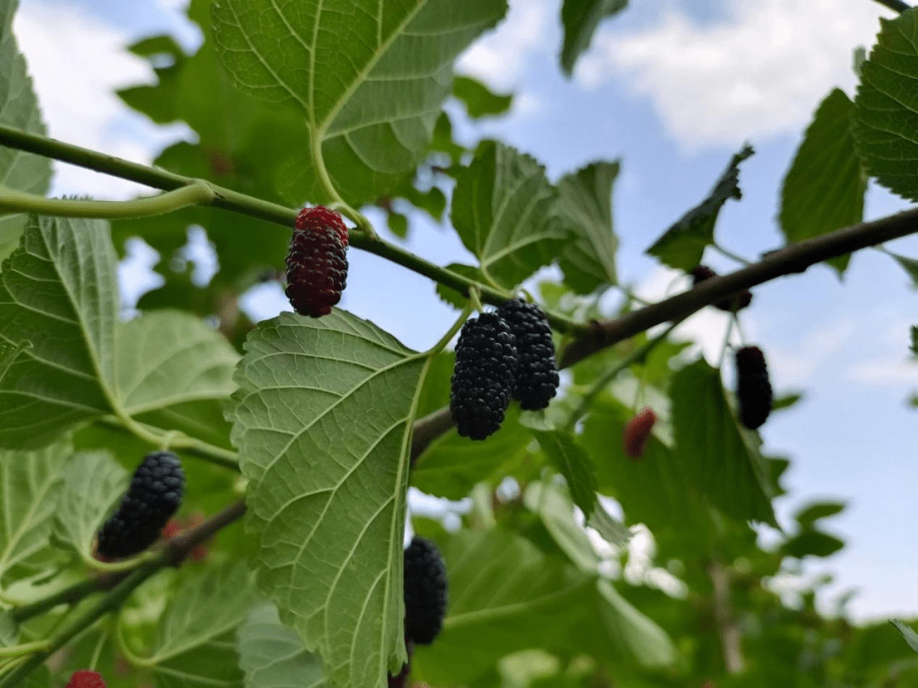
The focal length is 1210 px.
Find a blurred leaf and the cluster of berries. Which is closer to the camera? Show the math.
Blurred leaf: pixel (824, 178), depth ≈ 35.7 cm
Cluster of berries: pixel (501, 368), depth ≈ 24.2 cm
Comparison: 24.2 < 35.7
Answer: cluster of berries
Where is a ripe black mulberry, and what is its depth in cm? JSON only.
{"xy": [483, 375], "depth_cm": 24.0}
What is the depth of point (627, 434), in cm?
39.3
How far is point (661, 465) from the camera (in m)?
0.403
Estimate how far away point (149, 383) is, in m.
0.378
